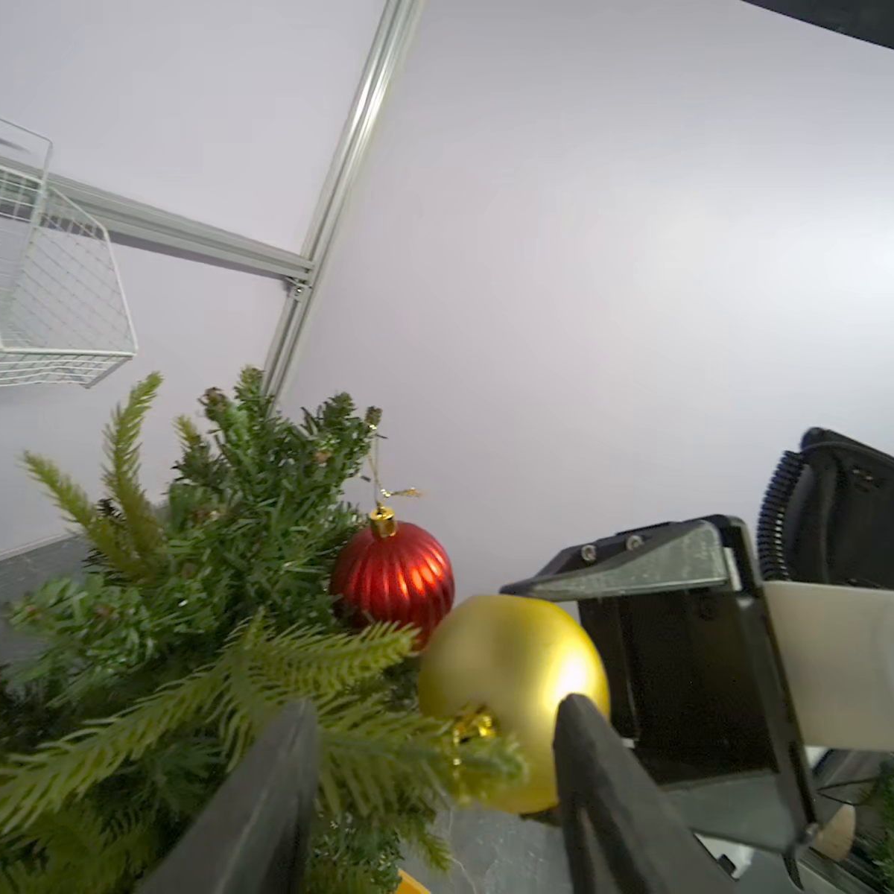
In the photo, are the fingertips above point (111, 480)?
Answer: No.
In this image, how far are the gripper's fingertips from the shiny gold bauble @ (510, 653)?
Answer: Roughly 3.5 cm.
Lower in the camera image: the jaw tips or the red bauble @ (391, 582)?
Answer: The jaw tips.
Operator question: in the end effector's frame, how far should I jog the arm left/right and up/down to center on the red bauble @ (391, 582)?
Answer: Left by 1.4 cm / down by 5.4 cm.
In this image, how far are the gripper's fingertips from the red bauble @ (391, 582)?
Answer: Roughly 11.3 cm.
